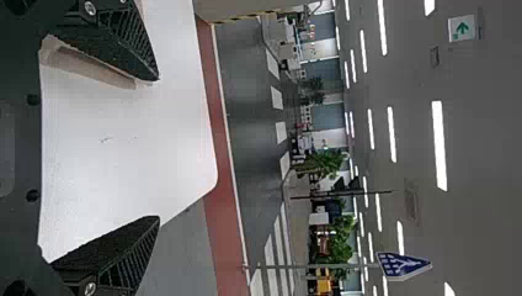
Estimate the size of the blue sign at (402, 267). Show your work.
Actual span ≈ 47.8 cm
Edges: (381, 267), (431, 267)
Span in the image = 431 - 381 = 50 px
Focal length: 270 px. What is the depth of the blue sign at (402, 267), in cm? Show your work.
Depth = focal length * actual span / span in the image = 270 * 47.8 / 50 = 258.1 cm
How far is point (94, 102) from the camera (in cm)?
30.0
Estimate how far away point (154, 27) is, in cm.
43.8
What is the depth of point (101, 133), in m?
0.305
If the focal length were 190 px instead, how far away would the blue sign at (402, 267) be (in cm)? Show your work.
Depth = focal length * actual span / span in the image = 190 * 47.8 / 50 = 181.6 cm
